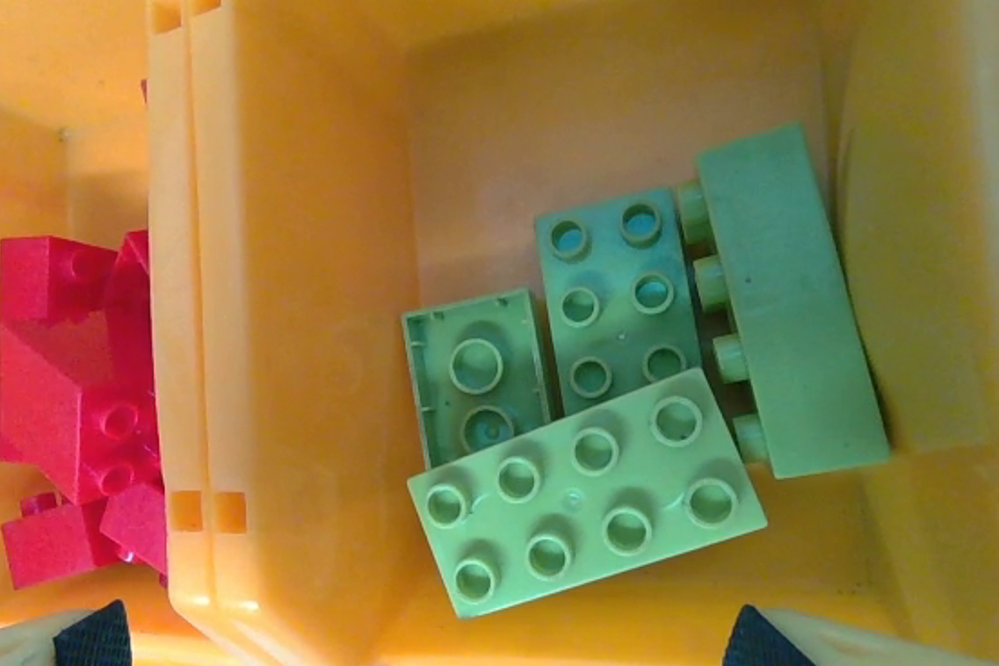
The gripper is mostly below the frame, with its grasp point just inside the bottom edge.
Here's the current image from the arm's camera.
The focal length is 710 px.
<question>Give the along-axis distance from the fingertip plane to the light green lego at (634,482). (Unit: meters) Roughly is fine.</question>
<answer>0.05 m.</answer>
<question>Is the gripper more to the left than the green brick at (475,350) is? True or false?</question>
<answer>True.</answer>
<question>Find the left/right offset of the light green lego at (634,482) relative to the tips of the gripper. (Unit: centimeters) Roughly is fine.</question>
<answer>Right by 4 cm.</answer>
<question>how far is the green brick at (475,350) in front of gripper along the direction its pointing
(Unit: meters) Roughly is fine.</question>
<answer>0.09 m.</answer>
